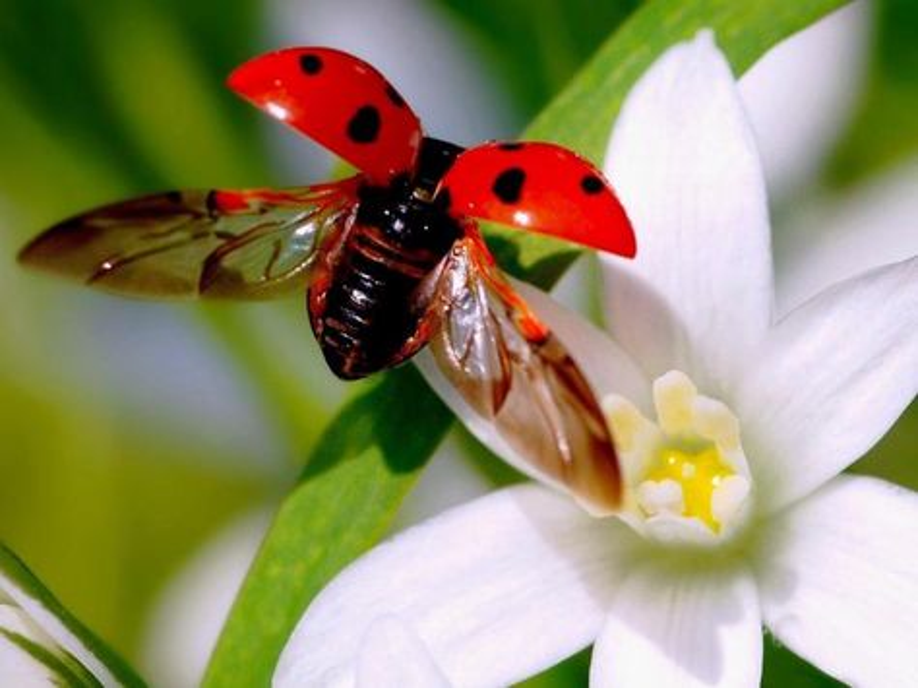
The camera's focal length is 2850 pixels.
distance from camera to the insect at pixel (380,256)? Roughly is fine. Around 8 centimetres.
distance from camera to the white flower petal at pixel (688,219)? Roughly is fine. Around 8 centimetres.
distance from camera to the spot at (217,233)? Roughly is fine. Around 8 centimetres.
distance from camera to the spot at (822,421)? Roughly is fine. Around 8 centimetres.
distance from camera to the spot at (341,340)? Roughly is fine. Around 8 centimetres.
distance from camera to the spot at (777,547)? Roughly is fine. Around 8 centimetres.
Tell me how far it is between the insect at pixel (380,256) and the white flower petal at pixel (688,219). Roughly is fine. It comes to 1 centimetre.
